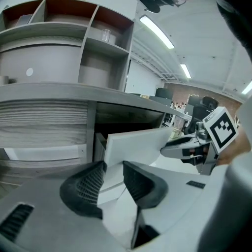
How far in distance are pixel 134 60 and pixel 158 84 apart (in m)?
2.250

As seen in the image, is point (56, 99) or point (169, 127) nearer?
point (56, 99)

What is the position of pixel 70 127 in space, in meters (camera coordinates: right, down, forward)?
(-0.073, 0.002, 0.081)

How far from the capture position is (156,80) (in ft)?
13.447

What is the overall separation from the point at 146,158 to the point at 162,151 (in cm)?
5.7

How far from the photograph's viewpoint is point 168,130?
162 mm

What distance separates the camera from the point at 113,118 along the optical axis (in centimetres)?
14.2

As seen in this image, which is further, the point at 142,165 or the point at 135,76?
the point at 135,76

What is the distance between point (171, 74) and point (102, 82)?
15.353 ft

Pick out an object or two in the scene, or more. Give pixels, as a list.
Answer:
- white mug [1, 81]

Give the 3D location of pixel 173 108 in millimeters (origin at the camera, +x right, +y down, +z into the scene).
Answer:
(1354, -505, 1974)

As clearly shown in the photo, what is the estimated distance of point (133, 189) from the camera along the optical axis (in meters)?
0.082

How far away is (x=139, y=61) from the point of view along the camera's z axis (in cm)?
290.0

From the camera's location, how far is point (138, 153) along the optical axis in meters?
0.129

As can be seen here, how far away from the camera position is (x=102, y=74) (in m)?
0.405

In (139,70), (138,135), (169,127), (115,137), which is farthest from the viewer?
(139,70)

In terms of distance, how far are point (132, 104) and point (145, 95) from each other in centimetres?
275.9

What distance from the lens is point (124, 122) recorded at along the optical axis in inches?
6.70
